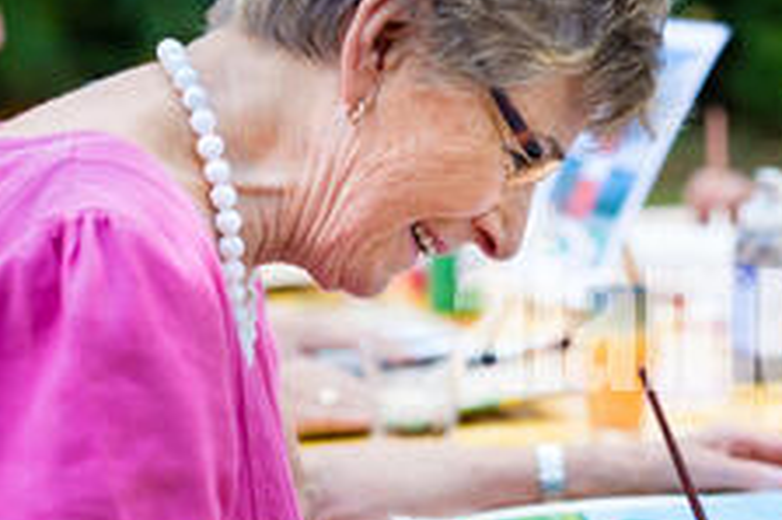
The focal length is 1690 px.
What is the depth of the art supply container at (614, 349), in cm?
208.0
